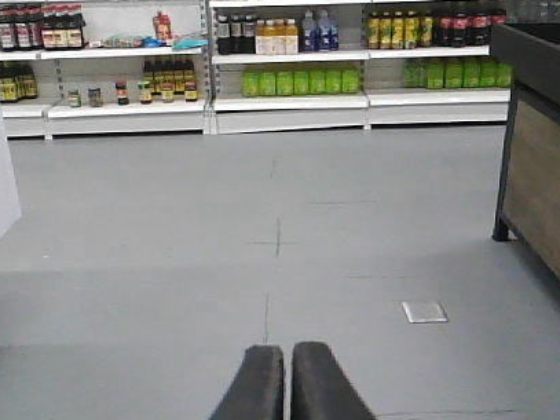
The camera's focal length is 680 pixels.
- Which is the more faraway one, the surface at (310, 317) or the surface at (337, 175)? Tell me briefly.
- Probably the surface at (337, 175).
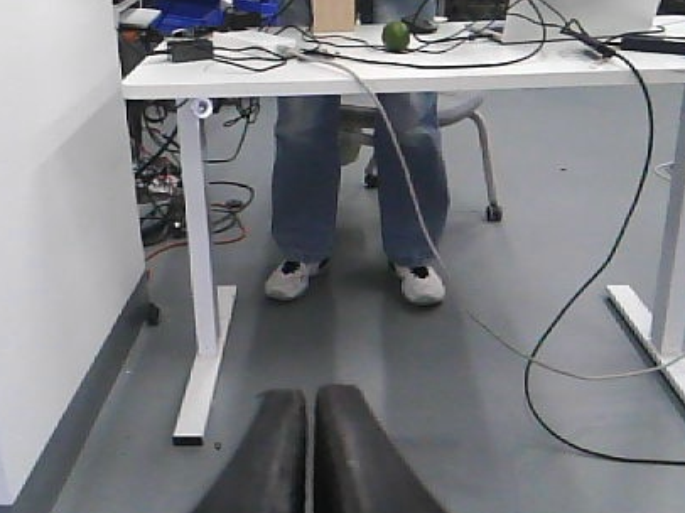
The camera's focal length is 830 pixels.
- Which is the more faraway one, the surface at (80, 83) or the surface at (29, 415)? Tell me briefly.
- Probably the surface at (80, 83).
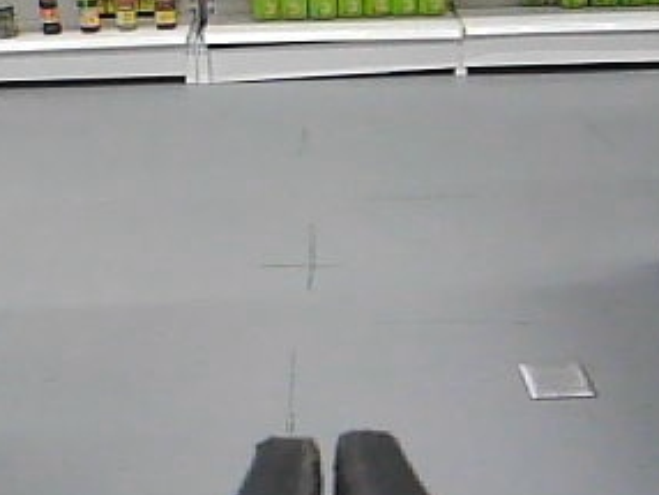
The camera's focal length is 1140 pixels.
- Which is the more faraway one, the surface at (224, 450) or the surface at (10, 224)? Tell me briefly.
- Probably the surface at (10, 224).
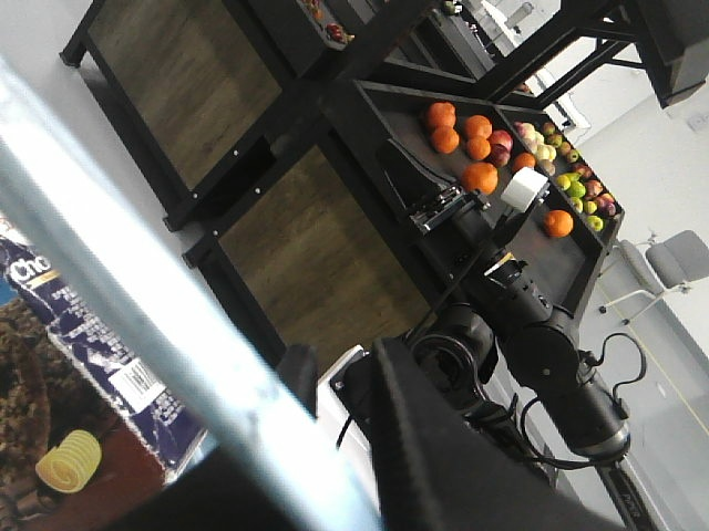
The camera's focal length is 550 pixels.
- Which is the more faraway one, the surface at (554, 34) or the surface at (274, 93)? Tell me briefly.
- Probably the surface at (554, 34).
